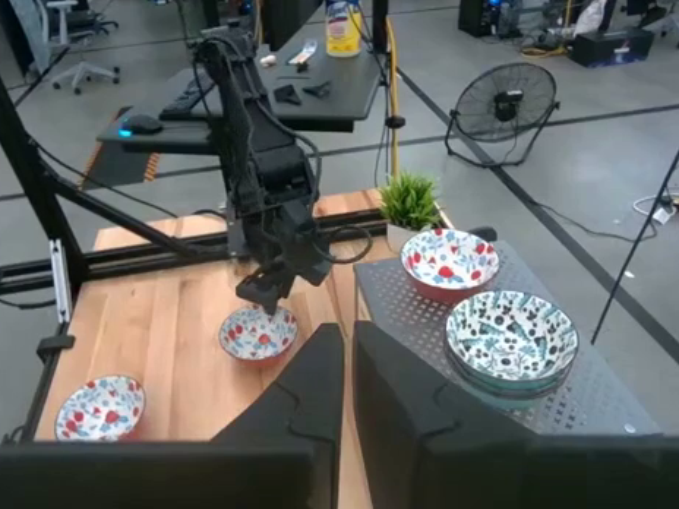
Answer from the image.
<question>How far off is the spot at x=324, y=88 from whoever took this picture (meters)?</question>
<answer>1.257 m.</answer>
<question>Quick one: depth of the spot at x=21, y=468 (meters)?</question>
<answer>0.033 m.</answer>
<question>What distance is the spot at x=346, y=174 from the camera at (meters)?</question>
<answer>2.887 m.</answer>
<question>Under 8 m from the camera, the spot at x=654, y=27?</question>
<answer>Yes.</answer>
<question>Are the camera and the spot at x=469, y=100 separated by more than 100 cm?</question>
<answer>Yes.</answer>
